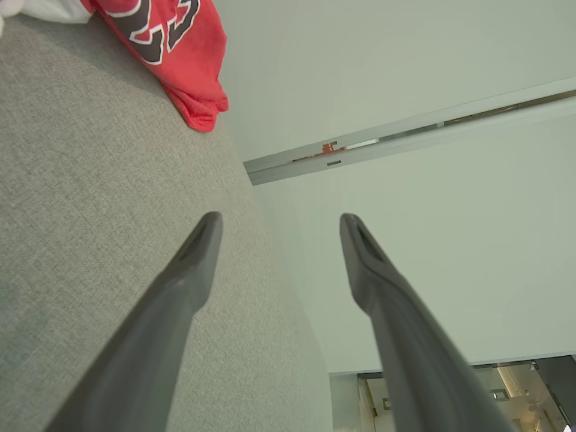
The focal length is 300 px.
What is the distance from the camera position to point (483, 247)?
868 millimetres

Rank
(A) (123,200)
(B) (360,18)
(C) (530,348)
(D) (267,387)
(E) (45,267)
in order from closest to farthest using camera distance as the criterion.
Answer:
(E) (45,267), (A) (123,200), (D) (267,387), (B) (360,18), (C) (530,348)

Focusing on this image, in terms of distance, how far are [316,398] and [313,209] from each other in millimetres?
459

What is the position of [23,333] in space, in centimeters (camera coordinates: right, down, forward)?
(-12.1, 5.5, 12.4)

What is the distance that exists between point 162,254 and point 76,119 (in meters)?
0.11

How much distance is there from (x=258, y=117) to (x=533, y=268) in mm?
920

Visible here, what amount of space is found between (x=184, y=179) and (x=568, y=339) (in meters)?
1.42

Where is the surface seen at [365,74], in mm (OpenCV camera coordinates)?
(169, -312, 635)

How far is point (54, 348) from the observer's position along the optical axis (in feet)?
0.45

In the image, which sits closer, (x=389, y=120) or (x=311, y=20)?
(x=311, y=20)

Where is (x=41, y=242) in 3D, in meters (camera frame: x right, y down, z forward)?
(-0.123, 0.013, 0.136)

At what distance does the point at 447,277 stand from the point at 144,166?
3.196ft

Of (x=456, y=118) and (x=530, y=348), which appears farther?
(x=530, y=348)

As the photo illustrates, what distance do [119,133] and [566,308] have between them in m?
1.34

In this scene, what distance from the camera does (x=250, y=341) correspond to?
32.9 cm

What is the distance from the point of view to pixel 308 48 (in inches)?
24.11

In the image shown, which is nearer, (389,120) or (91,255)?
(91,255)

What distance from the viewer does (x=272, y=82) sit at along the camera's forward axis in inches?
25.80

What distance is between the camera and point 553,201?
77.3 centimetres

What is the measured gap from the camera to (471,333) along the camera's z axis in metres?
1.07

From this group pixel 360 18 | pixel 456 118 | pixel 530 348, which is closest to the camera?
pixel 360 18

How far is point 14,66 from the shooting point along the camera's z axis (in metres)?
0.13

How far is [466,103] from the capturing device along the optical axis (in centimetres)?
65.5
